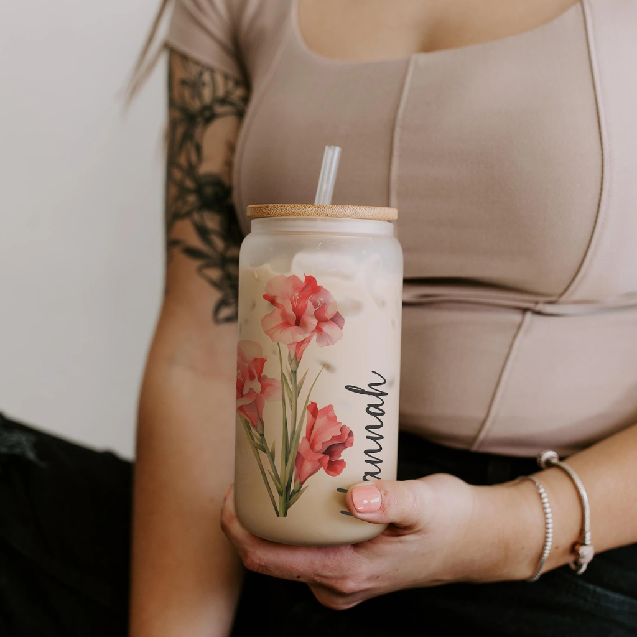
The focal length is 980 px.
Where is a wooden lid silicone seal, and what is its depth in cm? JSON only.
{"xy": [323, 211], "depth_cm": 39.6}
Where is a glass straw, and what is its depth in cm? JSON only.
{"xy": [328, 175], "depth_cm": 42.1}
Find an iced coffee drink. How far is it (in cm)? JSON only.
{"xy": [316, 367], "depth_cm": 40.2}
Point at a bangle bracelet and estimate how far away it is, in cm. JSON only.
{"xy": [585, 534], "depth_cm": 48.5}
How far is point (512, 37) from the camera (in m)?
0.491
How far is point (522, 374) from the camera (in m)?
0.510
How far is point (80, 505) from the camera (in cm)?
62.7
